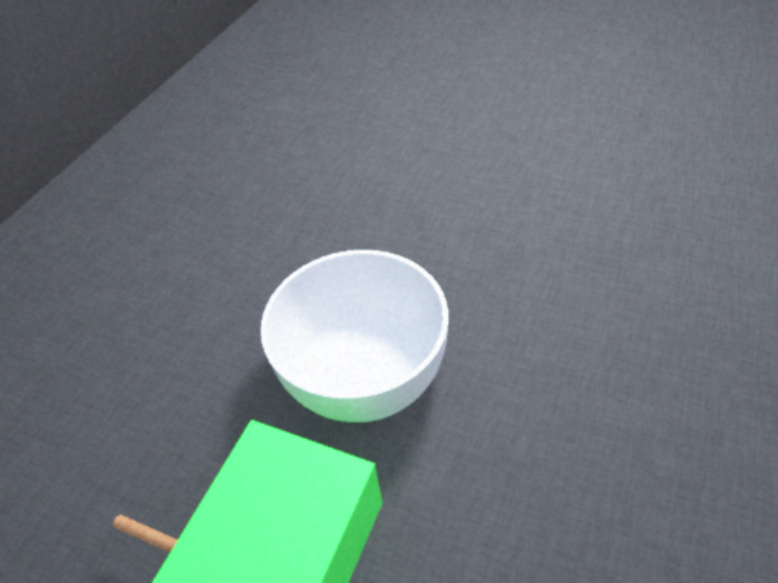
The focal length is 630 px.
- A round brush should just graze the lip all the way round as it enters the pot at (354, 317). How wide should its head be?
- ~10.8 cm
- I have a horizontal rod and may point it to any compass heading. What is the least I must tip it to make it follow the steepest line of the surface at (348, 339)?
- ~0°
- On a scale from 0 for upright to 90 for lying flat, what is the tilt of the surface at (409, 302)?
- ~20°
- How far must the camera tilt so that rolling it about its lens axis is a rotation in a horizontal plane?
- ~41°
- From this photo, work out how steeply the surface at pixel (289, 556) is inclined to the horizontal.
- ~0°
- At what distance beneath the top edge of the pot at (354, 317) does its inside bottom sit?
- ~5.0 cm
